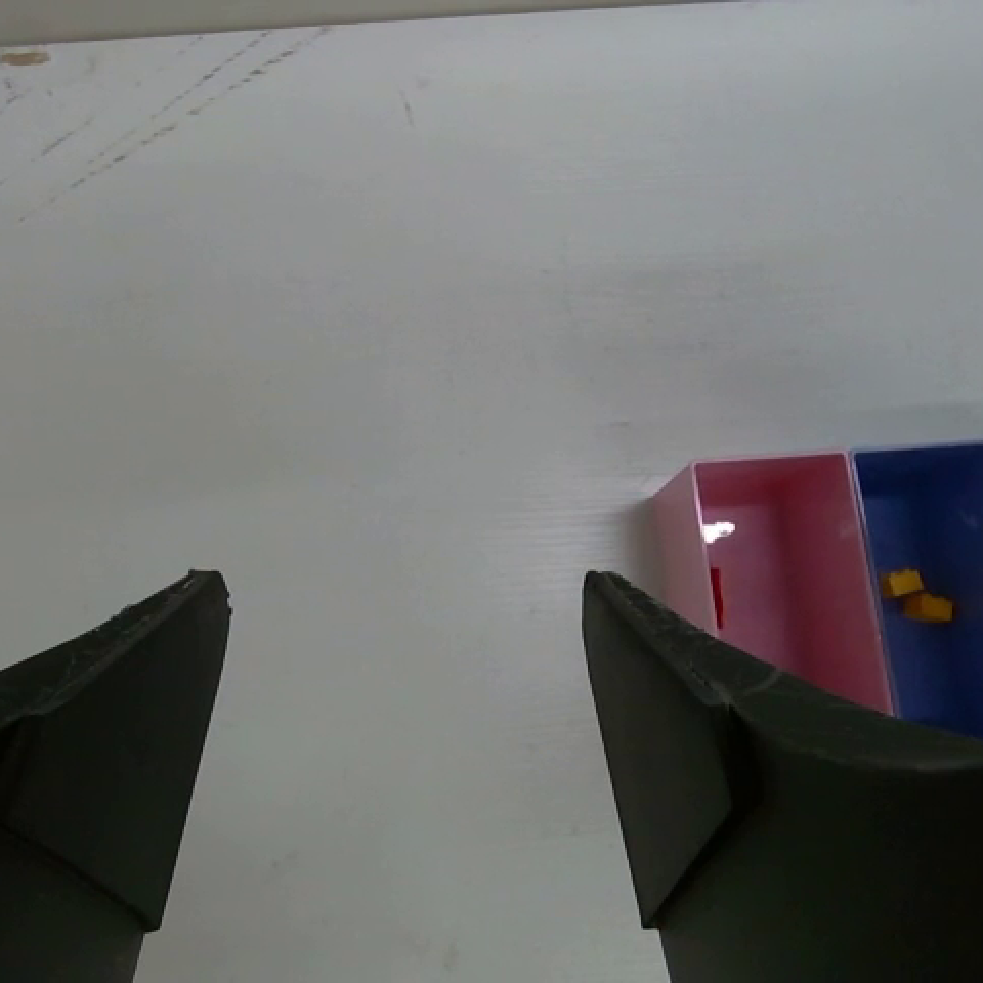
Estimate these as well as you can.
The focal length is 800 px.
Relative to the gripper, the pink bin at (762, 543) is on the right.
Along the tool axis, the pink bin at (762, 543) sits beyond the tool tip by 17 cm.
